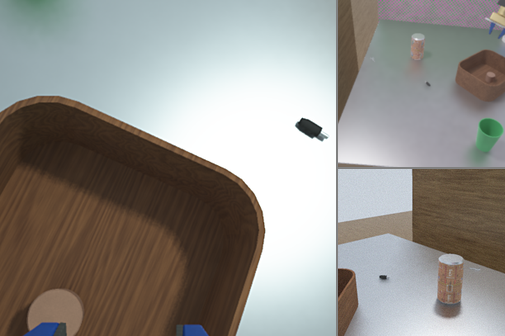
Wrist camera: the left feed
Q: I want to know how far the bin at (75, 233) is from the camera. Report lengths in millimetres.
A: 348
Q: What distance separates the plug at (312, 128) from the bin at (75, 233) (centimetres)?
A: 25.7
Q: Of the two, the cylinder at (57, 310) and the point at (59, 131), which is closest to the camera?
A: cylinder at (57, 310)
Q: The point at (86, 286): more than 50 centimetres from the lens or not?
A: no
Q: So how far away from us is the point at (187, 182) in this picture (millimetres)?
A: 343
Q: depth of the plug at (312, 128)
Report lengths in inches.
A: 16.0
